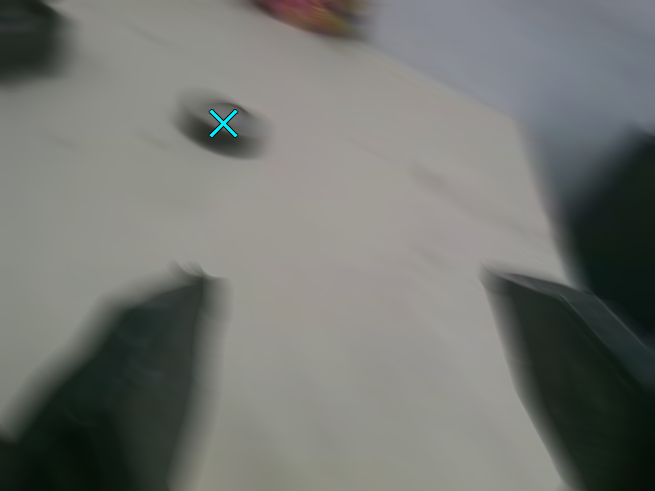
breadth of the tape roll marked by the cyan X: 5.1 cm
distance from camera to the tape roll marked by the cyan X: 29.6 cm
